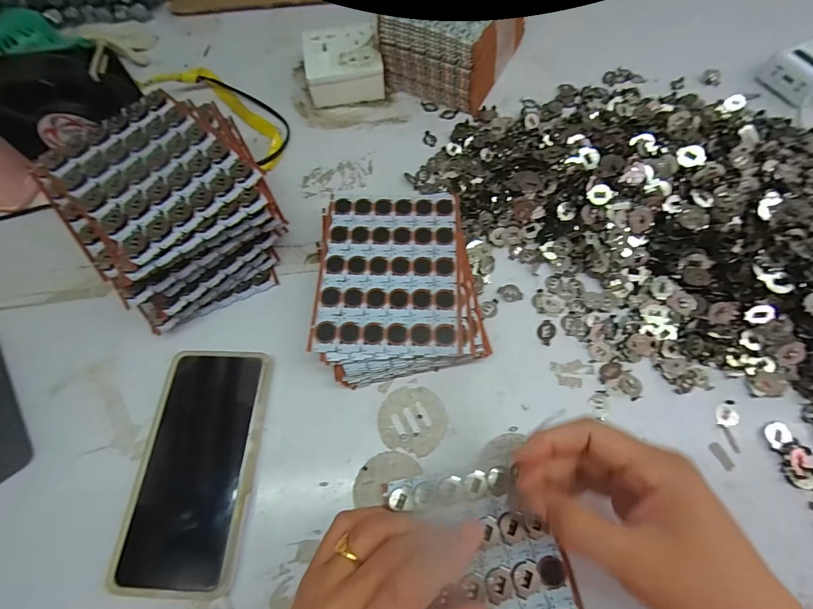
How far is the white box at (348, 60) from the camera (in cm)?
45.3
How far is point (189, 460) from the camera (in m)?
0.28
